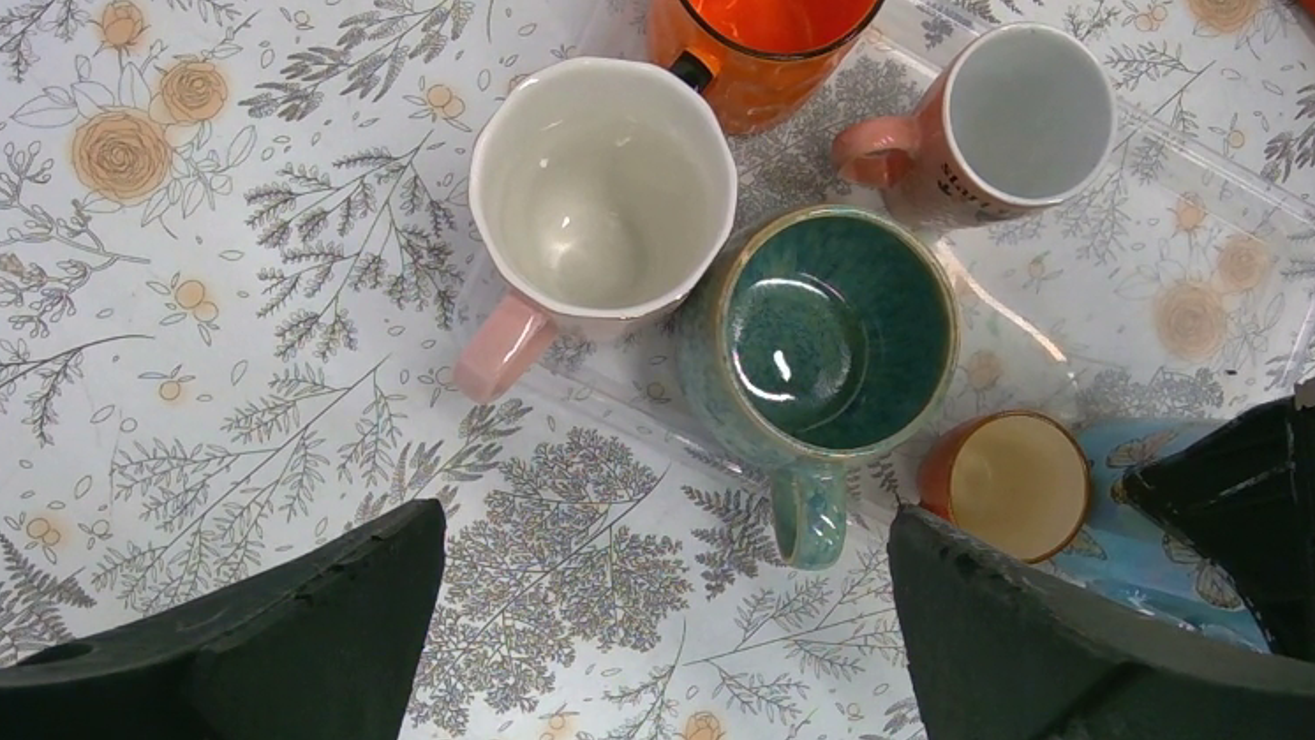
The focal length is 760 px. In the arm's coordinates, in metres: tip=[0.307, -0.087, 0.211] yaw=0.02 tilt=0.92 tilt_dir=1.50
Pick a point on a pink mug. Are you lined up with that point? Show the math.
Pink mug: pixel (1023, 117)
Going straight down, the gripper lands at: (615, 483)
Gap right in the image ≈ 0.154 m
Gap up in the image ≈ 0.145 m
Image right, in the arm's axes = (cos(yaw), sin(yaw)) = (cos(0.02), sin(0.02)) = (1.000, 0.020)
Image up, in the arm's axes = (-sin(yaw), cos(yaw)) = (-0.020, 1.000)
Move = gap right * image right + gap up * image up = 0.154 * (1.000, 0.020) + 0.145 * (-0.020, 1.000) = (0.151, 0.148) m
New position = tip + move = (0.307, -0.087) + (0.151, 0.148) = (0.458, 0.061) m
Length of the move = sqrt(0.151^2 + 0.148^2) = 0.211 m
Lined up (within 0.02 m)? 0.211 >= 0.02, so no
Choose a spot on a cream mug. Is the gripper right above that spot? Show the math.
Cream mug: pixel (600, 196)
Going straight down, the gripper lands at: (615, 483)
Gap right in the image ≈ -0.010 m
Gap up in the image ≈ 0.123 m
Image right, in the arm's axes = (cos(yaw), sin(yaw)) = (cos(0.02), sin(0.02)) = (1.000, 0.020)
Image up, in the arm's axes = (-sin(yaw), cos(yaw)) = (-0.020, 1.000)
Move = gap right * image right + gap up * image up = -0.010 * (1.000, 0.020) + 0.123 * (-0.020, 1.000) = (-0.012, 0.123) m
New position = tip + move = (0.307, -0.087) + (-0.012, 0.123) = (0.295, 0.036) m
Length of the move = sqrt((-0.012)^2 + 0.123^2) = 0.124 m
Lined up (within 0.02 m)? 0.124 >= 0.02, so no
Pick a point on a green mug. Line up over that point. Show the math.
Green mug: pixel (838, 328)
Going straight down, the gripper lands at: (615, 483)
Gap right in the image ≈ 0.099 m
Gap up in the image ≈ 0.071 m
Image right, in the arm's axes = (cos(yaw), sin(yaw)) = (cos(0.02), sin(0.02)) = (1.000, 0.020)
Image up, in the arm's axes = (-sin(yaw), cos(yaw)) = (-0.020, 1.000)
Move = gap right * image right + gap up * image up = 0.099 * (1.000, 0.020) + 0.071 * (-0.020, 1.000) = (0.098, 0.073) m
New position = tip + move = (0.307, -0.087) + (0.098, 0.073) = (0.405, -0.014) m
Length of the move = sqrt(0.098^2 + 0.073^2) = 0.122 m
Lined up before moving (within 0.02 m)? 0.122 >= 0.02, so no
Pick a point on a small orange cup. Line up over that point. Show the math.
Small orange cup: pixel (1014, 483)
Going straight down, the gripper lands at: (615, 483)
Gap right in the image ≈ 0.165 m
Gap up in the image ≈ 0.002 m
Image right, in the arm's axes = (cos(yaw), sin(yaw)) = (cos(0.02), sin(0.02)) = (1.000, 0.020)
Image up, in the arm's axes = (-sin(yaw), cos(yaw)) = (-0.020, 1.000)
Move = gap right * image right + gap up * image up = 0.165 * (1.000, 0.020) + 0.002 * (-0.020, 1.000) = (0.165, 0.005) m
New position = tip + move = (0.307, -0.087) + (0.165, 0.005) = (0.472, -0.082) m
Length of the move = sqrt(0.165^2 + 0.005^2) = 0.165 m
Lined up before moving (within 0.02 m)? 0.165 >= 0.02, so no
